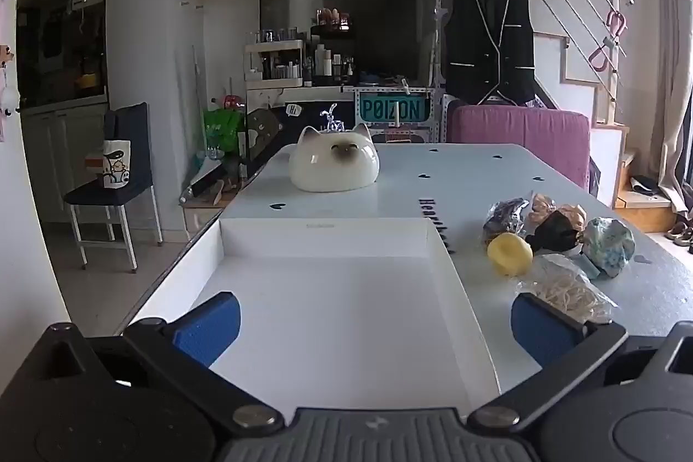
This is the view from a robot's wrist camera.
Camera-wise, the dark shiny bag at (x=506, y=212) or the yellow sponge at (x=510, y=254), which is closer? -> That would be the yellow sponge.
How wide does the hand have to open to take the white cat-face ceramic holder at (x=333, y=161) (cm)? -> I'd estimate 11.6 cm.
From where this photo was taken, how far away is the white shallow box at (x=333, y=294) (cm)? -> Roughly 42.9 cm from the viewpoint.
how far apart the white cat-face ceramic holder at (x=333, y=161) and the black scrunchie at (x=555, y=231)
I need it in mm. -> Around 414 mm, point to point.
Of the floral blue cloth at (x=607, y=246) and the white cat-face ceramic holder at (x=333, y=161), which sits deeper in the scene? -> The white cat-face ceramic holder, I'd say.
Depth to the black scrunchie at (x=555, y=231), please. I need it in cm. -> I'd estimate 51.8 cm.
